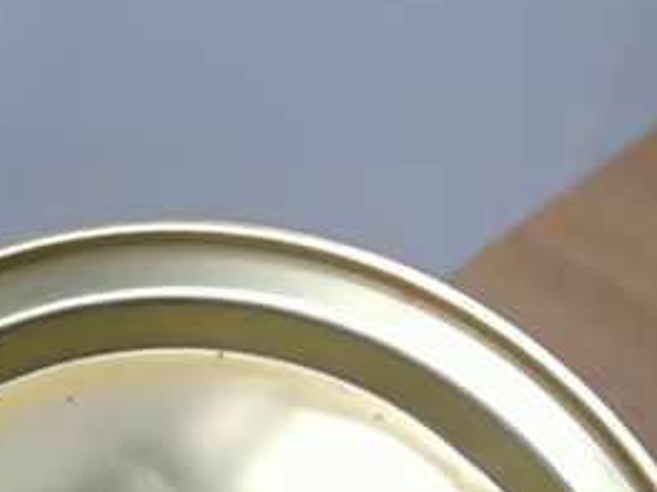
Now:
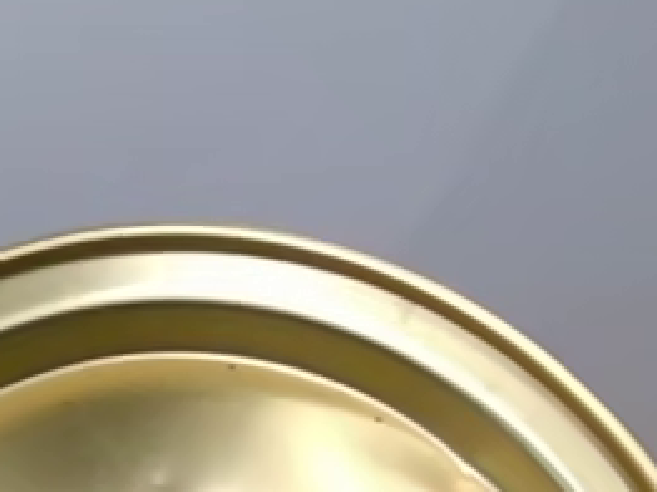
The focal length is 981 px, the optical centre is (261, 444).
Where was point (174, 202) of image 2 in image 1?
out of view
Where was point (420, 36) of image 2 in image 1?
out of view
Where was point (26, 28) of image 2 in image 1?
out of view
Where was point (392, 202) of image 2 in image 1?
out of view
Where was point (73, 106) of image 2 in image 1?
out of view
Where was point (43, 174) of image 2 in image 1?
out of view
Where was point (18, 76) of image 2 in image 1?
out of view
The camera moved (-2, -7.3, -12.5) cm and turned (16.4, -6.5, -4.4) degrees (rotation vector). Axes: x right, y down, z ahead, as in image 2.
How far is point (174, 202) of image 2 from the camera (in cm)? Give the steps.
Same point in image 1: out of view, so can't triangulate
Estimated depth ≈ 39.2 cm
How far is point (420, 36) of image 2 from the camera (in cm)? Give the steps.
Same point in image 1: out of view, so can't triangulate
Estimated depth ≈ 41.5 cm
